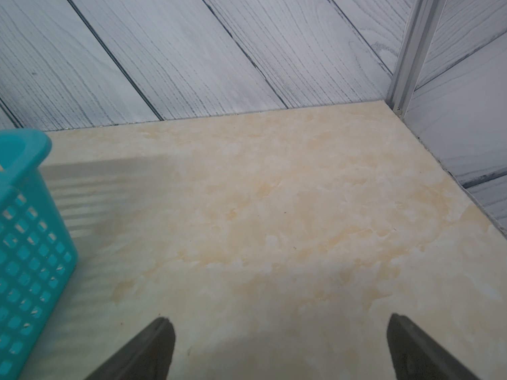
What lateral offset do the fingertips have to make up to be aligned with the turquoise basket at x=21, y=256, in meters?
left by 0.174
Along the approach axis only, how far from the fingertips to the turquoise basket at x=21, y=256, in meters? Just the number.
0.051
